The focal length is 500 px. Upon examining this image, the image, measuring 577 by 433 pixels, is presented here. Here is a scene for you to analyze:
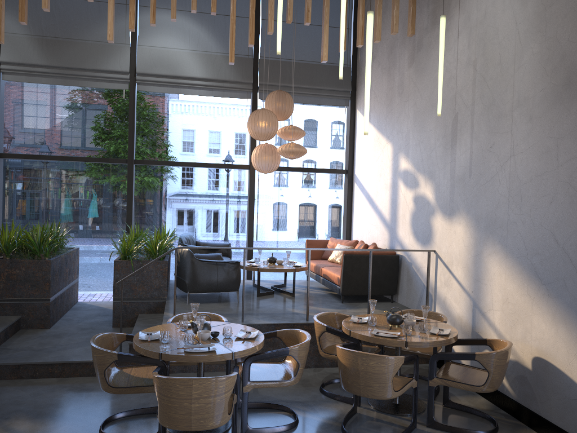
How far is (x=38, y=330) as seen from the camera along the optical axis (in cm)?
641

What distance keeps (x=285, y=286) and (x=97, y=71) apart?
15.5 ft

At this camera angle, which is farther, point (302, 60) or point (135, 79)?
point (302, 60)

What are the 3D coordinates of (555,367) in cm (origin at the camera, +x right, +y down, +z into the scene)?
(222, 125, 416)

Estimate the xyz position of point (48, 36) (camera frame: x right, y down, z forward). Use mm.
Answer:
(-3889, -2904, 8085)

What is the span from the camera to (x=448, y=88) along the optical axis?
5.96 metres

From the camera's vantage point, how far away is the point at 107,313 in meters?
7.51

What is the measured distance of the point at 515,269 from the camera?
4684 mm

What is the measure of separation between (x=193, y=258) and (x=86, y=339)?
5.28ft

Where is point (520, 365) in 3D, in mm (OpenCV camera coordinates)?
(2127, 1359, 4573)

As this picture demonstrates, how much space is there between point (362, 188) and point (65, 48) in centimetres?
544

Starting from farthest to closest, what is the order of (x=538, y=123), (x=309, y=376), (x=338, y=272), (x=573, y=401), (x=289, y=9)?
1. (x=338, y=272)
2. (x=289, y=9)
3. (x=309, y=376)
4. (x=538, y=123)
5. (x=573, y=401)

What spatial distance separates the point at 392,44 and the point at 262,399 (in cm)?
551

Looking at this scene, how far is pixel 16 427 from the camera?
411 cm

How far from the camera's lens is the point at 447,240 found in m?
5.89

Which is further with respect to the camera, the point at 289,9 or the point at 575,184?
the point at 289,9

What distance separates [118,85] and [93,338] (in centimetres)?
547

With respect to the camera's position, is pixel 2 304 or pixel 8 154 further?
pixel 8 154

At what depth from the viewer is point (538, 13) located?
446 cm

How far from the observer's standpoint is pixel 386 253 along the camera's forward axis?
703 cm

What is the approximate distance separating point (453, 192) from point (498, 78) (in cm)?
136

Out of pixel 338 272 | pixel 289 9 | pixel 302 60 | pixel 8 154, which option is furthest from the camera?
pixel 302 60

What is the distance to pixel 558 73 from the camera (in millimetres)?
4213
